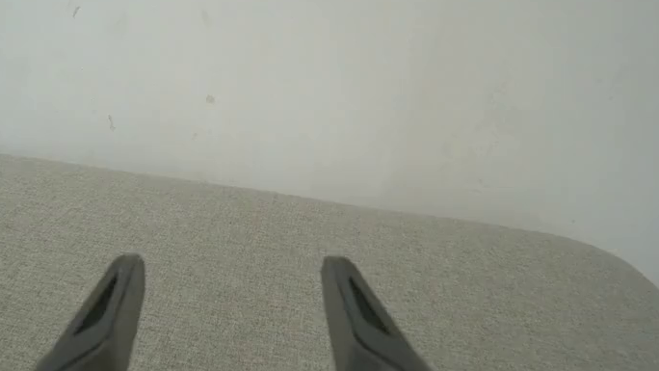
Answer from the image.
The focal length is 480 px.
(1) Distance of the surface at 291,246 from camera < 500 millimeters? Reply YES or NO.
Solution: YES
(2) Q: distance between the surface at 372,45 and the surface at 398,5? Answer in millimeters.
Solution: 44 millimeters
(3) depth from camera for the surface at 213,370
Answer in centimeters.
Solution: 25.2 centimeters
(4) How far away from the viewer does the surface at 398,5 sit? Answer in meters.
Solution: 0.485 meters
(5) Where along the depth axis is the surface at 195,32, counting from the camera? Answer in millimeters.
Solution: 495 millimeters
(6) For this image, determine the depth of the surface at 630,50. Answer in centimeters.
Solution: 50.8 centimeters
